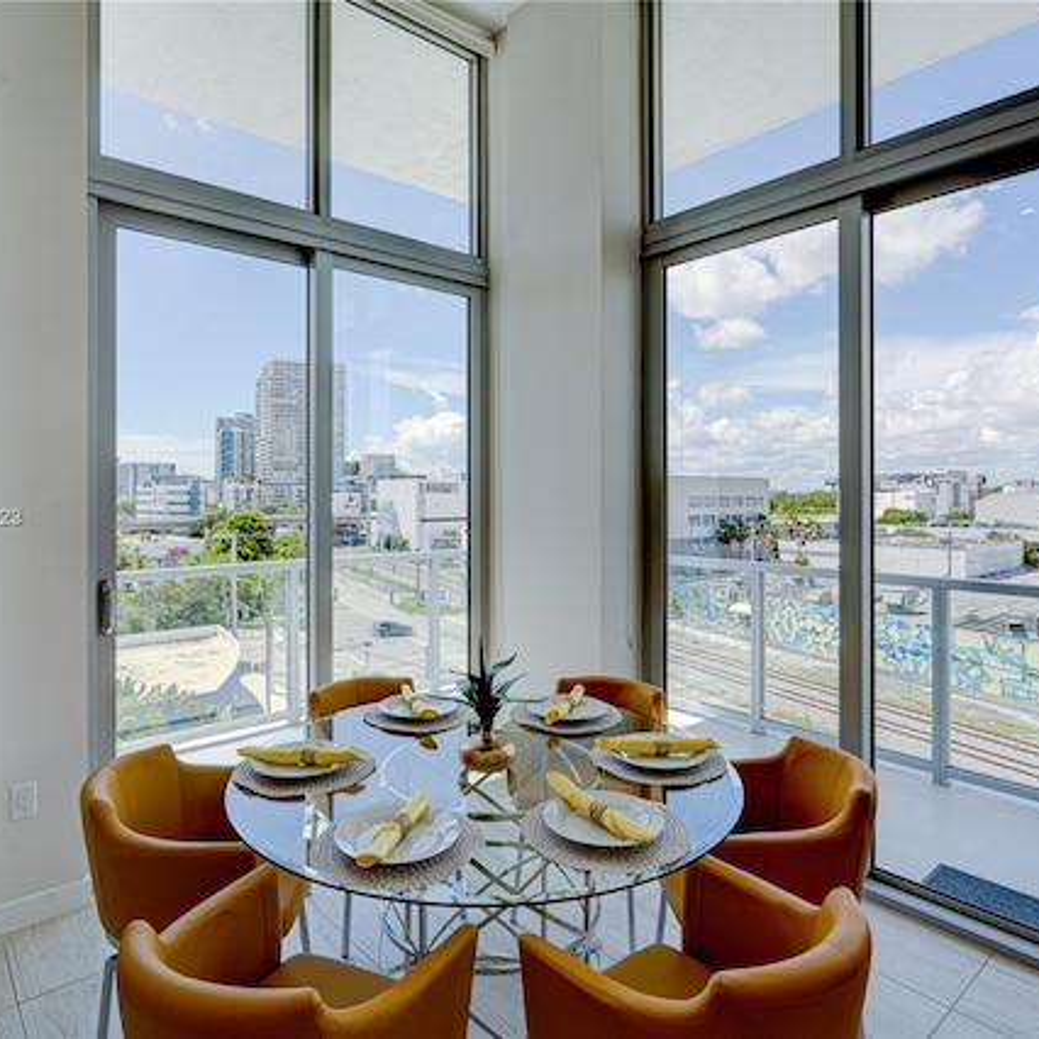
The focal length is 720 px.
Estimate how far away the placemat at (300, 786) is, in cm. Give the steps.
Edges: (229, 775), (373, 773)
Actual size: about 36.7 cm
Size in pixels = sqrt((373 - 229)^2 + (775 - 773)^2) = 144 px
Depth = focal length * actual size / size in pixels = 720 * 36.7 / 144 = 183.5 cm
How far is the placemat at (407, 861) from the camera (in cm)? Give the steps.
Edges: (307, 846), (476, 846)
Actual size: about 33.4 cm
Size in pixels = 476 - 307 = 169 px
Depth = focal length * actual size / size in pixels = 720 * 33.4 / 169 = 142.3 cm
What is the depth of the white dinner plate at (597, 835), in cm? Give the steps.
Edges: (542, 825), (665, 816)
Actual size: about 27.0 cm
Size in pixels = sqrt((665 - 542)^2 + (825 - 816)^2) = 123 px
Depth = focal length * actual size / size in pixels = 720 * 27.0 / 123 = 158.0 cm
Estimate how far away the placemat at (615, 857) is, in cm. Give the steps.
Edges: (524, 840), (689, 843)
Actual size: about 33.7 cm
Size in pixels = sqrt((689 - 524)^2 + (843 - 840)^2) = 165 px
Depth = focal length * actual size / size in pixels = 720 * 33.7 / 165 = 147.1 cm
